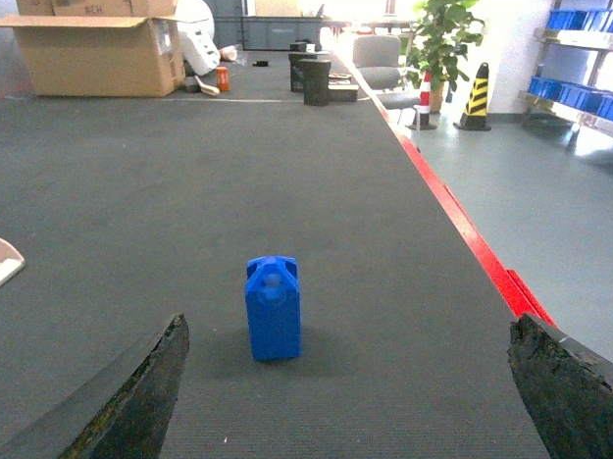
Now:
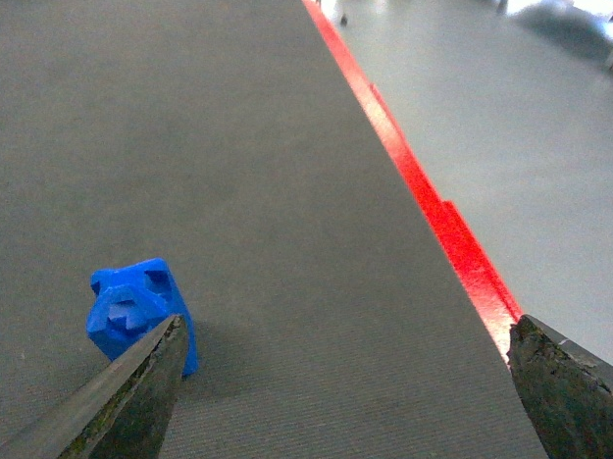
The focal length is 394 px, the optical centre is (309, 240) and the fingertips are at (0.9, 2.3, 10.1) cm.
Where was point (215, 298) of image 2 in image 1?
[316, 311]
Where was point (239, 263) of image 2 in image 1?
[335, 291]
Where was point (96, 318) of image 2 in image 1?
[253, 283]
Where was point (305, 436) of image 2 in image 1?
[386, 412]
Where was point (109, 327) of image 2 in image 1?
[259, 291]
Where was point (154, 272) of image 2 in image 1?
[290, 263]
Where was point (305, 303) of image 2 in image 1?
[387, 323]
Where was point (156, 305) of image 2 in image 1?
[292, 281]
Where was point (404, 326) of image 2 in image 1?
[470, 349]
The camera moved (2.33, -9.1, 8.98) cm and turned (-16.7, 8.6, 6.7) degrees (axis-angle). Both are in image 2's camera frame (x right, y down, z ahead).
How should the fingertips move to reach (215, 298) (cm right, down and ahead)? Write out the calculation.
Same point in image 1: (316, 311)
Lens distortion: small
With the camera's turn undone = (316, 311) rotated by (16.7, -8.6, -6.7) degrees = (258, 198)
Disparity in y = 198 - 298 = -100 px
Pixels from centre = 198 - 240 = -42 px
Depth = (focal length · move down - pixels from centre · move ahead) / disparity = (394 · (-9.1) - (-42) · 8.98) / (-100) = (-3585.4 - (-377.16)) / (-100) = -3208.24 / (-100) = 32.1 cm
Right of the camera = (x - centre x) · depth / focal length = (215 - 309) · 32.1 / 394 = -7.7 cm
Down from the camera = (y - centre y) · depth / focal length = (298 - 240) · 32.1 / 394 = 4.7 cm
From the fingertips = (right, down, depth) - fingertips = (-7.7, 4.7, 32.1) - (0.9, 2.3, 10.1) = (-8.6, 2.4, 22.0) cm
Is that point where the fingertips would close? no
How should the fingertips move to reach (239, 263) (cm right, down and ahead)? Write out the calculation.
Same point in image 1: (335, 291)
Lens distortion: small
With the camera's turn undone = (335, 291) rotated by (16.7, -8.6, -6.7) degrees = (274, 175)
Disparity in y = 175 - 263 = -88 px
Pixels from centre = 175 - 240 = -65 px
Depth = (focal length · move down - pixels from centre · move ahead) / disparity = (394 · (-9.1) - (-65) · 8.98) / (-88) = (-3585.4 - (-583.7)) / (-88) = -3001.7 / (-88) = 34.1 cm
Right of the camera = (x - centre x) · depth / focal length = (239 - 309) · 34.1 / 394 = -6.1 cm
Down from the camera = (y - centre y) · depth / focal length = (263 - 240) · 34.1 / 394 = 2.0 cm
From the fingertips = (right, down, depth) - fingertips = (-6.1, 2.0, 34.1) - (0.9, 2.3, 10.1) = (-7.0, -0.3, 24.0) cm
Is that point where the fingertips would close? no
